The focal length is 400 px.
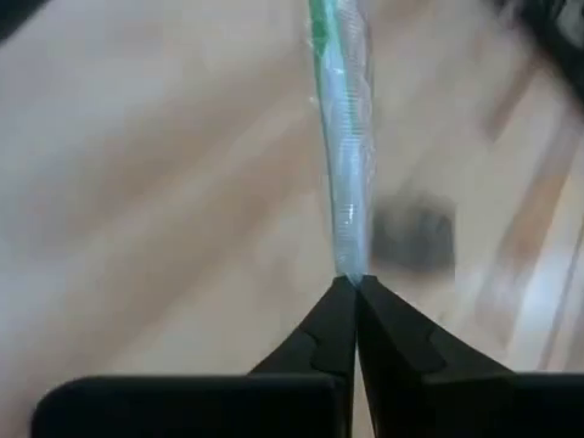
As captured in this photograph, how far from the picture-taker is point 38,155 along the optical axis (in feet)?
0.57

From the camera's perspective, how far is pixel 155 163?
0.20 meters

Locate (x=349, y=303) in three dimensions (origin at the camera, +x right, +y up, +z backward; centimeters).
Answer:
(1.3, -1.8, -8.5)

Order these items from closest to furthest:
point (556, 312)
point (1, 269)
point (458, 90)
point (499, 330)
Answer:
point (1, 269)
point (499, 330)
point (556, 312)
point (458, 90)

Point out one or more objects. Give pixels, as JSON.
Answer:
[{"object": "toothbrush", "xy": [338, 170]}]

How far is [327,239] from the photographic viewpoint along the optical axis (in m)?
0.23

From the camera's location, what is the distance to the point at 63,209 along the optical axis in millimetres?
170

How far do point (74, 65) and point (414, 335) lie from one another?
7.82 inches

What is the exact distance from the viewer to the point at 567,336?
0.30 m

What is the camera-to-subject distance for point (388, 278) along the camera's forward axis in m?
0.24

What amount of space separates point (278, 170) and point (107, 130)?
3.42 inches

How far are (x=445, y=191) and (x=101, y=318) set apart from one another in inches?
9.35

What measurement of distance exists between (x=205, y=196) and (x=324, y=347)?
14.7 centimetres

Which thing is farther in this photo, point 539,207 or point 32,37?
point 539,207

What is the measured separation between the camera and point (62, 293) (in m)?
0.16

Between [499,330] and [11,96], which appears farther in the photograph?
[499,330]

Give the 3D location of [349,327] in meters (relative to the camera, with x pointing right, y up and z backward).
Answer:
(0.011, -0.020, -0.073)

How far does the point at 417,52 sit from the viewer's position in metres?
0.33
